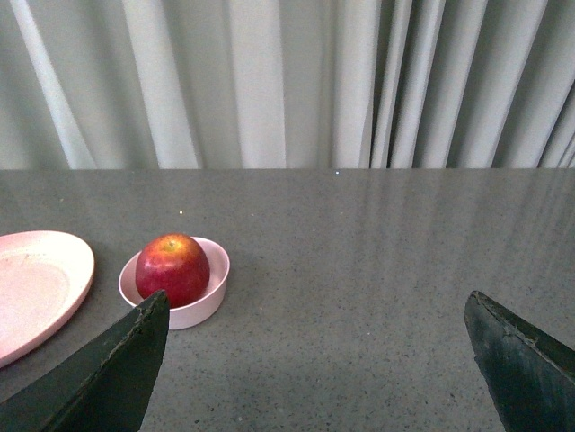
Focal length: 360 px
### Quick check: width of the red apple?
Around 7.7 cm

